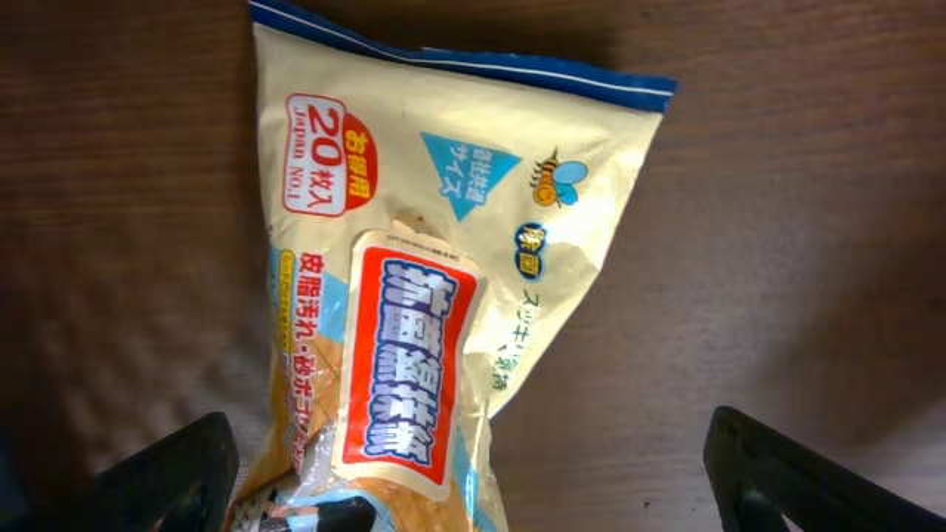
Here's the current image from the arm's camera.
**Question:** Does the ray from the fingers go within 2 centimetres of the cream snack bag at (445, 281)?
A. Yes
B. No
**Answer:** A

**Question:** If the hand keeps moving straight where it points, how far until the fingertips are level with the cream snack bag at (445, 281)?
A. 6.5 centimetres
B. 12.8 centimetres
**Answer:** A

